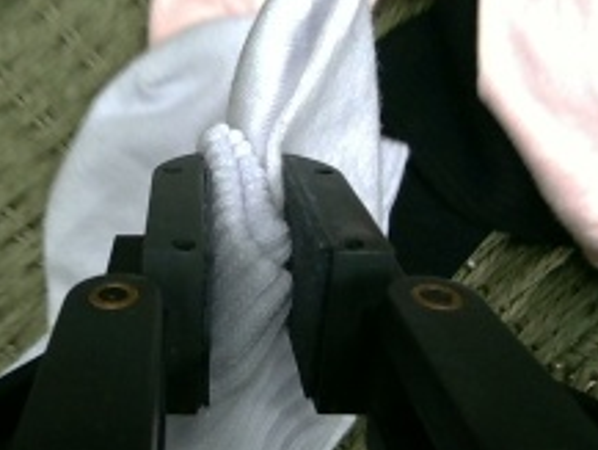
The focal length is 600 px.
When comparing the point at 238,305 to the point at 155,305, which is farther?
the point at 238,305

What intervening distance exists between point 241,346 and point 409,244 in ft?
0.34

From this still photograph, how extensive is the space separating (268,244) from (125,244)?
0.03 meters

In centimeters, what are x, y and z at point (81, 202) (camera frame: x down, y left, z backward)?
(-0.6, 6.4, -16.8)

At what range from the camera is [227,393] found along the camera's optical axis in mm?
109

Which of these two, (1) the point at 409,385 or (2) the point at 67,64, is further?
(2) the point at 67,64

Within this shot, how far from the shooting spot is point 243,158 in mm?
117

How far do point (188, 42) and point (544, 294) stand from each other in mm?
144

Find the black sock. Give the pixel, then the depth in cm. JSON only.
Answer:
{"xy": [445, 139], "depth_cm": 19.5}

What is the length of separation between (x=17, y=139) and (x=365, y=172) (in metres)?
0.11

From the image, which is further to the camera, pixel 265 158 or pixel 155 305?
pixel 265 158

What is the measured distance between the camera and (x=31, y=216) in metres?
0.18

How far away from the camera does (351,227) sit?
0.09m

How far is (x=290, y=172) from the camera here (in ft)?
0.36

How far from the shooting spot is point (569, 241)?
0.21 meters

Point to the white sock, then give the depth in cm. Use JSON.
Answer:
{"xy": [268, 153], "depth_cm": 12.0}

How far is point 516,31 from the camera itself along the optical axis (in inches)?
7.06

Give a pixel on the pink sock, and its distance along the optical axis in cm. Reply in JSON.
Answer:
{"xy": [569, 81], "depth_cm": 19.0}

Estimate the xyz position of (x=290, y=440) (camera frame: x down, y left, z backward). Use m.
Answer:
(0.043, 0.002, -0.122)

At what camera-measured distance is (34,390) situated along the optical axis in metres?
0.06
